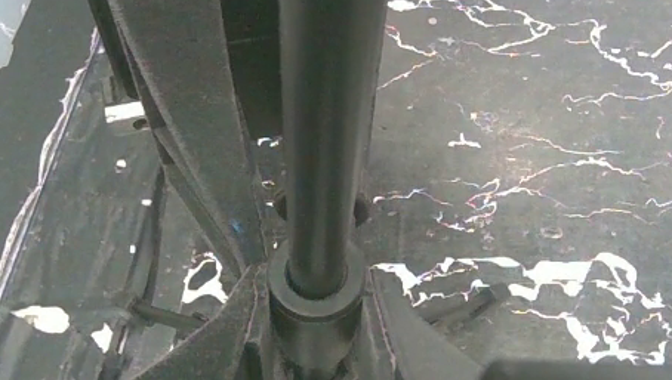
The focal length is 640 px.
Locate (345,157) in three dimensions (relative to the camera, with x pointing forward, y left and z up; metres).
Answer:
(0.093, -0.001, 0.005)

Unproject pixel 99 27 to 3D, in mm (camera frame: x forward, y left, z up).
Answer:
(164, 61, 42)

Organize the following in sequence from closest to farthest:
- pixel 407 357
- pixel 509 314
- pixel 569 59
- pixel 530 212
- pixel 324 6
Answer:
1. pixel 324 6
2. pixel 407 357
3. pixel 509 314
4. pixel 530 212
5. pixel 569 59

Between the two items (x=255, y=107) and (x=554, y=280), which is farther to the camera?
(x=554, y=280)

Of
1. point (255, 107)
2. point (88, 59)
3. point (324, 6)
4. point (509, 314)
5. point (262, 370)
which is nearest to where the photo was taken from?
point (324, 6)

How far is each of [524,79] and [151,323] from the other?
23.8 centimetres

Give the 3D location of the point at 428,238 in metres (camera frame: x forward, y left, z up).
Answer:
(0.320, -0.046, -0.024)

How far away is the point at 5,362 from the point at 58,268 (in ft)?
0.17

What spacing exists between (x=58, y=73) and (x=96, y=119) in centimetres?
4.4

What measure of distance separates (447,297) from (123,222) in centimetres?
17.3

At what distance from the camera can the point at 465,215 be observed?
32.4cm

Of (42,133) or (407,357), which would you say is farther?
(42,133)

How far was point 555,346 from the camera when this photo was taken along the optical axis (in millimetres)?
291

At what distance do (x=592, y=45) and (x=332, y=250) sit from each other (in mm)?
303

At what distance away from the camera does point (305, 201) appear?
0.10m

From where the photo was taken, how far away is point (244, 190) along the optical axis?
5.82 inches

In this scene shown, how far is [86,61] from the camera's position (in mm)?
386

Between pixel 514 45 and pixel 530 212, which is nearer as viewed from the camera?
pixel 530 212

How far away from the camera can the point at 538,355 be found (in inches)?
11.40

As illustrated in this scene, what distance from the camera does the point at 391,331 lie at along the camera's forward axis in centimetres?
10.3

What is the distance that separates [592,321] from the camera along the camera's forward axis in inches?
11.62

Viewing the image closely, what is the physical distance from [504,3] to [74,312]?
295mm

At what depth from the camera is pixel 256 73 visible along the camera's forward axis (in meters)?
0.18
